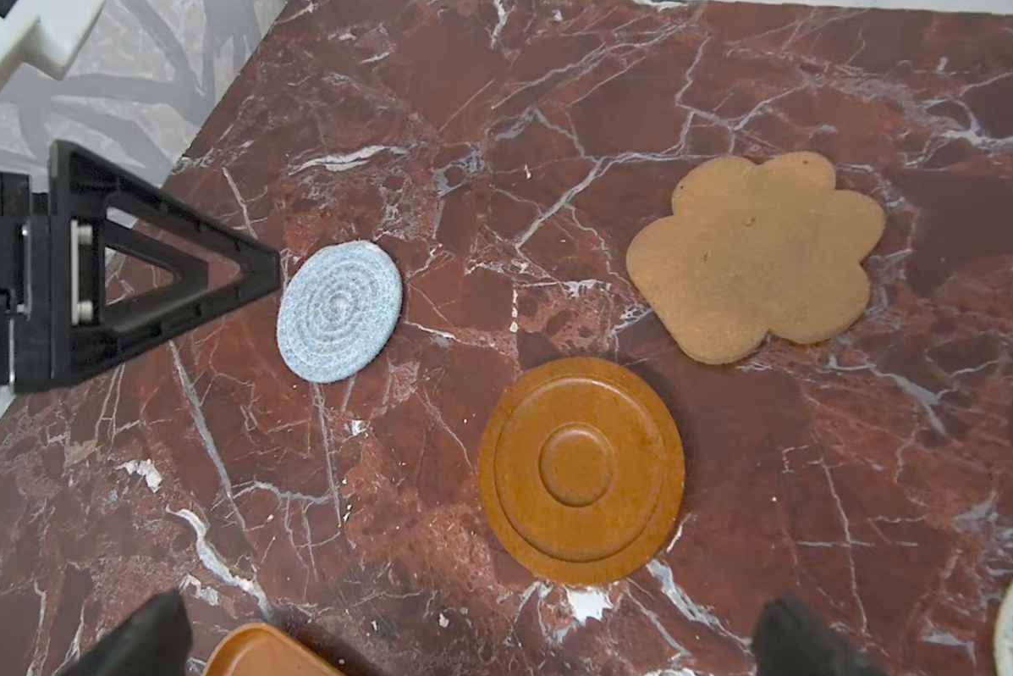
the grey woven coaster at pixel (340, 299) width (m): 0.103
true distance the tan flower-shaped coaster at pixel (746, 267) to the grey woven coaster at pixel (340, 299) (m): 0.268
